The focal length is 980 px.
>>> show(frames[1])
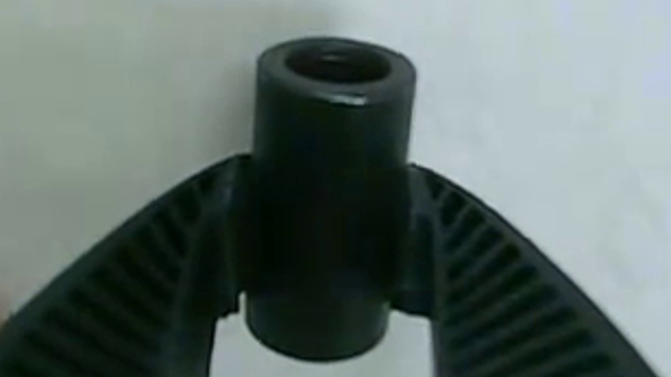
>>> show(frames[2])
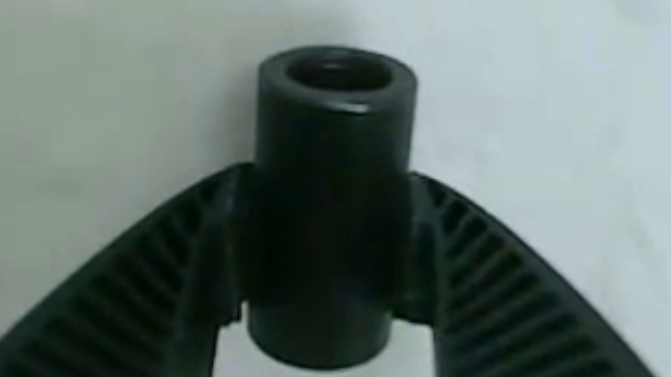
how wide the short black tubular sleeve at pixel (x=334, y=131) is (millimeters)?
20 mm
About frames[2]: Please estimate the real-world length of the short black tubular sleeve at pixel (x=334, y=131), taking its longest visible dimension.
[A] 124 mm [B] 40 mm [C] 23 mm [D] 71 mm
B
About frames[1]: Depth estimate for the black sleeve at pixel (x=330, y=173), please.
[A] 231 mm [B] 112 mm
B
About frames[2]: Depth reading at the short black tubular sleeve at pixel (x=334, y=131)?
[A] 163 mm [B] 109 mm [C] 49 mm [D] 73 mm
B
